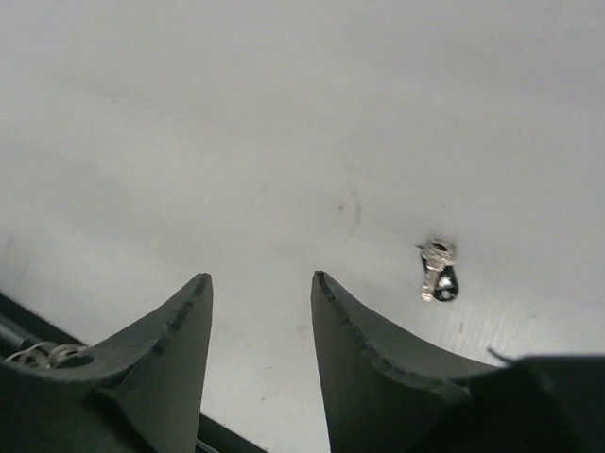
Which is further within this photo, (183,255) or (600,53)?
(183,255)

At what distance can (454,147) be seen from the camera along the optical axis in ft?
1.165

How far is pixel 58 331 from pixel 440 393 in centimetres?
51.2

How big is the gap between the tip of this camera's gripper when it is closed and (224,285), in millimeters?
258

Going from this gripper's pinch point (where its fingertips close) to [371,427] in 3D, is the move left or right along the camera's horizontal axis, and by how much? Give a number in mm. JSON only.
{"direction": "right", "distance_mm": 26}

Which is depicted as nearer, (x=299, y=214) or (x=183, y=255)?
(x=299, y=214)

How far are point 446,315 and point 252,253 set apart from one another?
0.178m

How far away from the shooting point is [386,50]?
0.383 metres

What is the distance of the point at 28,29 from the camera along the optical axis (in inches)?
21.00

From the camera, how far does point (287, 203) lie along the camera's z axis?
0.389m

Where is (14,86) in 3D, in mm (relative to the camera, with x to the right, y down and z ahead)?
(-397, -194, 526)

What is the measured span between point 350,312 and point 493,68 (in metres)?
0.329

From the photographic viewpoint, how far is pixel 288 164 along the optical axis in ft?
1.295

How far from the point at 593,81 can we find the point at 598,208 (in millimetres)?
98

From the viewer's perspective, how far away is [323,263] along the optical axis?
1.225 feet

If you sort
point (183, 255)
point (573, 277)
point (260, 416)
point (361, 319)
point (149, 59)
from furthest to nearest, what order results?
point (149, 59)
point (183, 255)
point (260, 416)
point (573, 277)
point (361, 319)

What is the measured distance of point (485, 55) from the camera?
358 mm

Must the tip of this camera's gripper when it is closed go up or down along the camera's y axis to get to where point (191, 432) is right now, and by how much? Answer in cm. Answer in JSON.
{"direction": "down", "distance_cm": 3.1}

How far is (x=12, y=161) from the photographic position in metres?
0.505

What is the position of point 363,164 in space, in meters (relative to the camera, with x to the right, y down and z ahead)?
(0.054, -0.056, 0.375)

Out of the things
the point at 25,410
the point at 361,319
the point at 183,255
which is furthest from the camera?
the point at 183,255

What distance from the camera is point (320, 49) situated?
0.402 metres

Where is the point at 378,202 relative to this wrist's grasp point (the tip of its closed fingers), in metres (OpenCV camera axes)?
(0.081, -0.040, 0.218)

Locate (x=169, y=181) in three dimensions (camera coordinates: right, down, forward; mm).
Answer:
(-144, -49, 430)

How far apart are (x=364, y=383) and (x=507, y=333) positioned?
30.1cm

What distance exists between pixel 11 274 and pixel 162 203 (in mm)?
235
